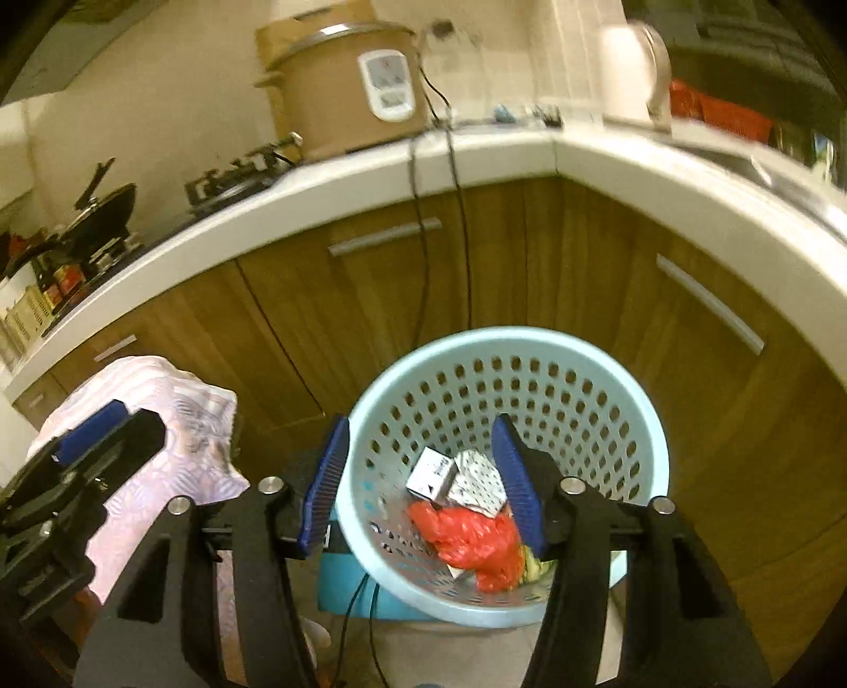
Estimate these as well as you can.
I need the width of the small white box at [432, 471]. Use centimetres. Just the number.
4.7

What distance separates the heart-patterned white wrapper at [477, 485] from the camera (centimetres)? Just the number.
33.7

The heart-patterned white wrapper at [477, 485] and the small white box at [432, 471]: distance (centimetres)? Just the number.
5.3

